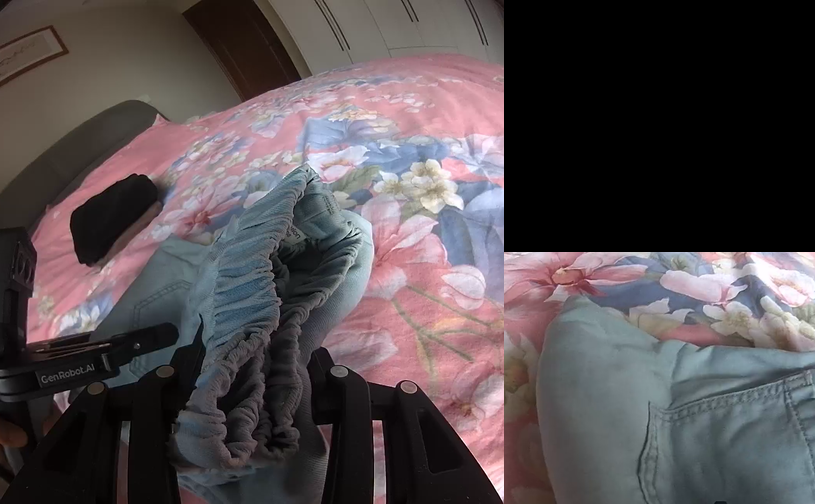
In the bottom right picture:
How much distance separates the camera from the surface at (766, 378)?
It's about 0.161 m away.

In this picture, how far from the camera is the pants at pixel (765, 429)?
Around 0.131 m.

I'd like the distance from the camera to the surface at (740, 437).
It's about 0.130 m away.

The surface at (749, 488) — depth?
Around 0.119 m.

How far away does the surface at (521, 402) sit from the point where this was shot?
Its depth is about 0.147 m.

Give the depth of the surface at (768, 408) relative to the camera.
0.138 m or so.

